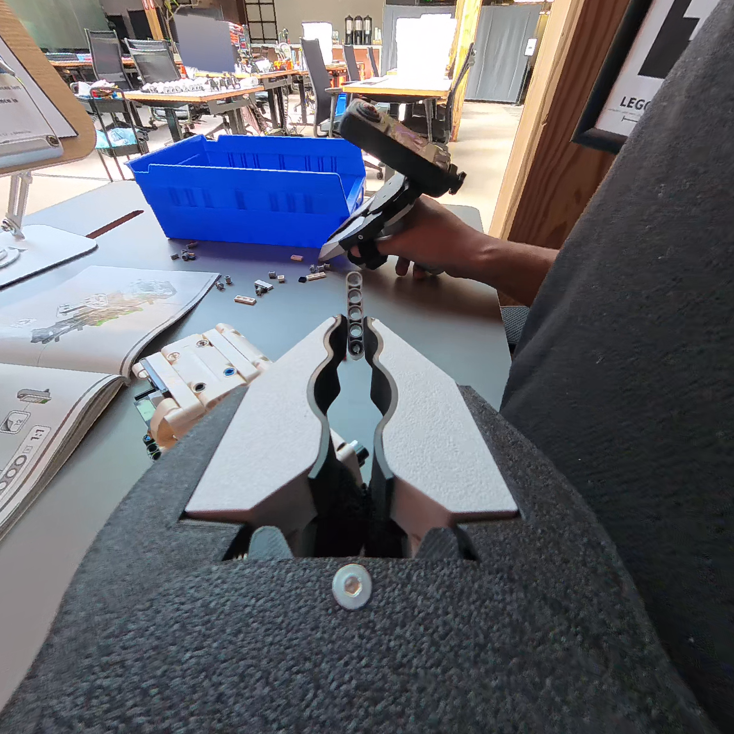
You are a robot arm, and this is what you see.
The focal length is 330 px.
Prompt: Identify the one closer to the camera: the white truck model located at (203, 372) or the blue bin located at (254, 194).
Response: the white truck model

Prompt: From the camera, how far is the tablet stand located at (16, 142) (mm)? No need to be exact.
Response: about 332 millimetres

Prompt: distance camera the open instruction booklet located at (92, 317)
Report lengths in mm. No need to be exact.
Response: about 322 millimetres

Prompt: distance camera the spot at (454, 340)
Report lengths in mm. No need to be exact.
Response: about 335 millimetres

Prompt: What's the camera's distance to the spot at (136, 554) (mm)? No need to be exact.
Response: about 57 millimetres

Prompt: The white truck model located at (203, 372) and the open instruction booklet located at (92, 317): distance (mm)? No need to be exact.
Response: about 248 millimetres

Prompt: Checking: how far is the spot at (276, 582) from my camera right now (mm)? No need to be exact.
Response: about 51 millimetres

